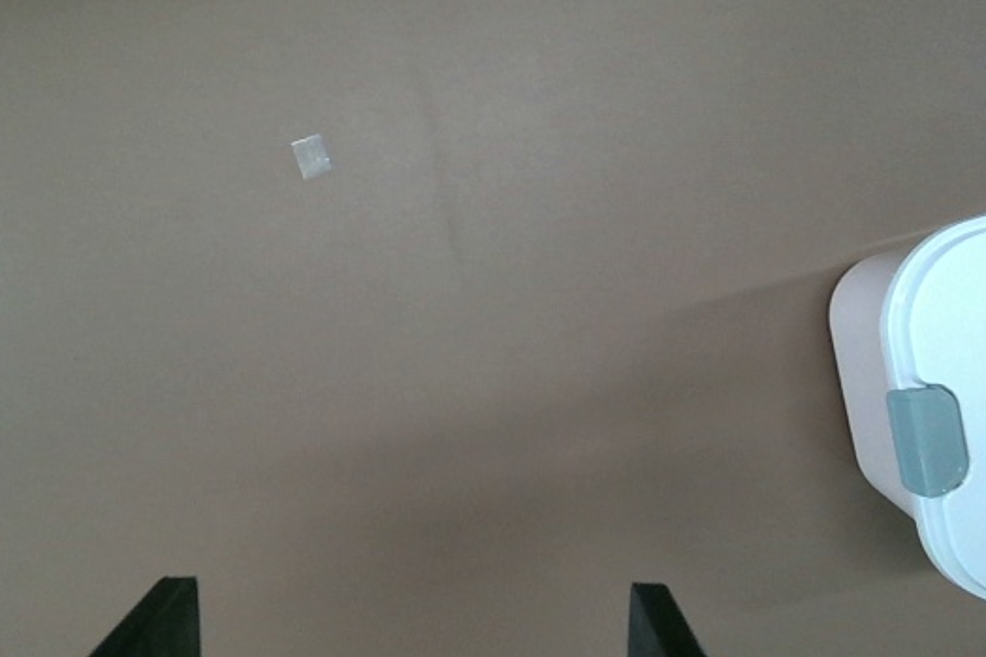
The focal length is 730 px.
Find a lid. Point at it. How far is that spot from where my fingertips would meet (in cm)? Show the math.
Where the fingertips would meet: at (417, 598), depth ≈ 16.4 cm
Lid: at (973, 296), depth ≈ 40.6 cm
Ahead = object depth - fingertip depth = 40.6 - 16.4 = 24.2 cm
Right of the fingertips ≈ 29.8 cm
Down from the fingertips ≈ -7.7 cm
Straight-line distance = √(ahead² + right² + down²) = √(24.2² + 29.8² + (-7.7)²) = 39.2 cm
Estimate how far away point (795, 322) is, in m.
0.563
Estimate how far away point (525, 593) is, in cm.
59.2
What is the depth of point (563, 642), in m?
0.596
